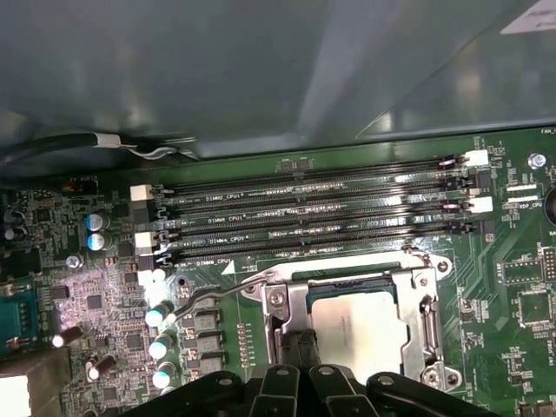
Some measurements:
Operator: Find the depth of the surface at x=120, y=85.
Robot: About 3.2 in from the camera.
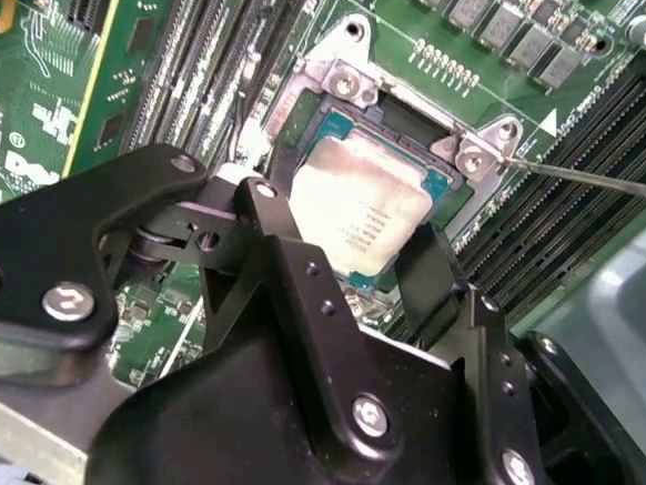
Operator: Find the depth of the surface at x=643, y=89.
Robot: About 4.9 in from the camera.
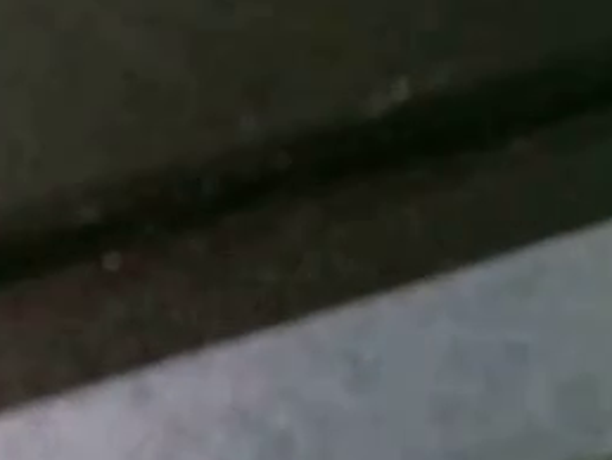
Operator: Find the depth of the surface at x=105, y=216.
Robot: About 1.0 in from the camera.
